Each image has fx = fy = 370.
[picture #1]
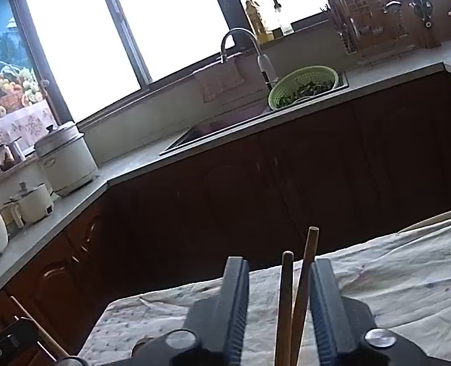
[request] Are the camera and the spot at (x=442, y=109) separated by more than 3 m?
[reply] no
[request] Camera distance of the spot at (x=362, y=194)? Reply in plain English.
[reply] The distance between the lens and the spot at (x=362, y=194) is 1.30 m.
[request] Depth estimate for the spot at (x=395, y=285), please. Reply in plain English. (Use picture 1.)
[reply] The spot at (x=395, y=285) sits 0.39 m from the camera.
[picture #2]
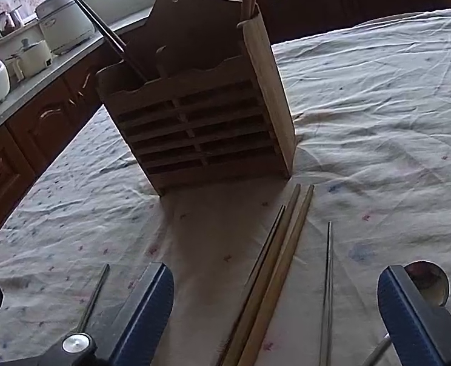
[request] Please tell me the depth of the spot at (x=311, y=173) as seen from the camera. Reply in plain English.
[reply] Seen from the camera, the spot at (x=311, y=173) lies at a depth of 0.31 m.
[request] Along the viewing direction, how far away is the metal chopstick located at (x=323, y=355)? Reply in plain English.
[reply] From where the picture was taken, the metal chopstick located at (x=323, y=355) is about 0.18 m away.
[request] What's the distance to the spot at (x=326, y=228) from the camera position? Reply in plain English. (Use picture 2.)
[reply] From where the picture was taken, the spot at (x=326, y=228) is about 0.26 m away.
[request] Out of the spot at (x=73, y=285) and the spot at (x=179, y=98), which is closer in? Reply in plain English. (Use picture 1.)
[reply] Depth-wise, of the spot at (x=73, y=285) and the spot at (x=179, y=98), the nearer is the spot at (x=73, y=285).
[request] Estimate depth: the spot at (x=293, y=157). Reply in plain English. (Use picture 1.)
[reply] The distance between the lens and the spot at (x=293, y=157) is 1.32 m.
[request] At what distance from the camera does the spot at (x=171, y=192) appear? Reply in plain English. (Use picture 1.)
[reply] The picture puts the spot at (x=171, y=192) at a depth of 1.51 m.
